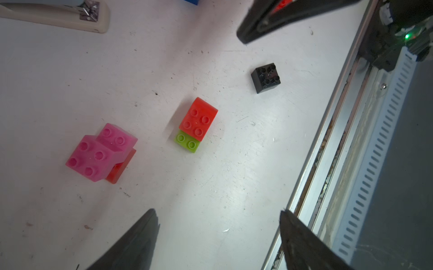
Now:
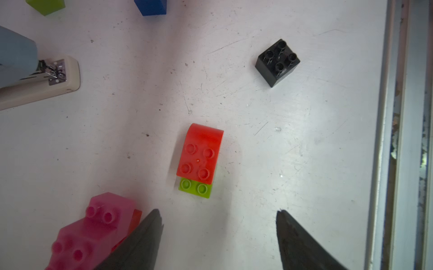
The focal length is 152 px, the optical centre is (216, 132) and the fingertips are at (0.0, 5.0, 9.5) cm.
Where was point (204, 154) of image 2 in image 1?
[202, 119]
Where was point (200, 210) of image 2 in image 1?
[182, 162]
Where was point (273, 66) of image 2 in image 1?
[262, 79]
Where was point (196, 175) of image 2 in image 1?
[193, 132]
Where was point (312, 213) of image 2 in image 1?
[258, 185]
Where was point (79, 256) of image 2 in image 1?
[100, 156]
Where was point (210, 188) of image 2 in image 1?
[197, 146]
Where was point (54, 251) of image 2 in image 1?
[80, 147]
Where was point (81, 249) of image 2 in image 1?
[103, 152]
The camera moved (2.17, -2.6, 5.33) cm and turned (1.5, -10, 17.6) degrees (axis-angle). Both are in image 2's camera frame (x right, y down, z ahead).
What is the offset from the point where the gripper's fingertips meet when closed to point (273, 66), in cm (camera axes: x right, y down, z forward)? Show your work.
Same point in image 1: (262, 79)
Lens distortion: small
With the camera's turn undone = (262, 79) rotated by (-1.5, 10, -17.6) degrees = (273, 64)
Disparity in y = 64 - 66 = -2 px, too small to triangulate
Depth ≈ 15.8 cm
Right of the camera ≈ 5.9 cm
Down from the camera ≈ -6.5 cm
Offset = (right, down, depth) - fingertips = (5.9, -6.5, 15.8) - (0.0, 5.0, 9.5) = (5.9, -11.5, 6.3) cm
Between the fingers? no
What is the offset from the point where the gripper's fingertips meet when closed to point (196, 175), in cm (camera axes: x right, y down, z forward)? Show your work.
Same point in image 1: (193, 132)
Lens distortion: small, but non-square pixels can throw off triangulation
Depth ≈ 13.1 cm
Right of the camera ≈ -1.8 cm
Down from the camera ≈ 3.5 cm
Offset = (right, down, depth) - fingertips = (-1.8, 3.5, 13.1) - (0.0, 5.0, 9.5) = (-1.8, -1.5, 3.6) cm
Between the fingers? no
